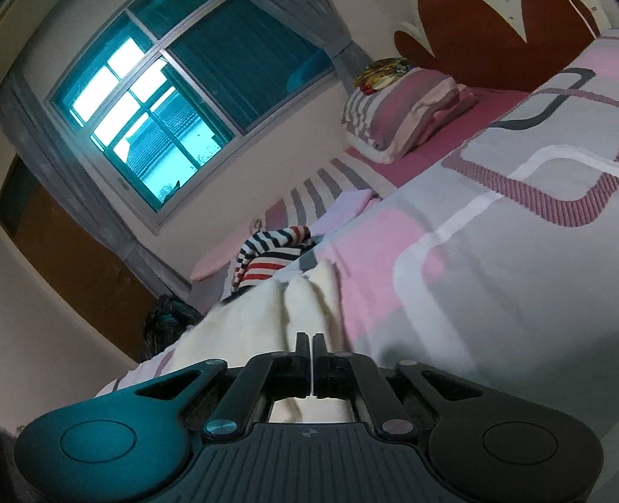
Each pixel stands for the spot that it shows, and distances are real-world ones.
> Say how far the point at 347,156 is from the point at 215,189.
The distance from the point at 347,156 to the point at 215,189 is 0.86m.
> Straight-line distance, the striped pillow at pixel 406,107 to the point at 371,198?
Measured in 3D, the distance from the striped pillow at pixel 406,107 to the point at 371,198 is 0.44m.
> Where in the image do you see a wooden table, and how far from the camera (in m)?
I'd need a view that shows the wooden table, and this one doesn't.
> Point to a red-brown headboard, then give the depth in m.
491,43, 0.80m
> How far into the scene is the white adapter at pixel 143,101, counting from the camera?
There isn't a white adapter in this view.
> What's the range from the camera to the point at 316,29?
The z-distance from the camera to the point at 316,29 is 1.43m.
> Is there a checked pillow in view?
No.
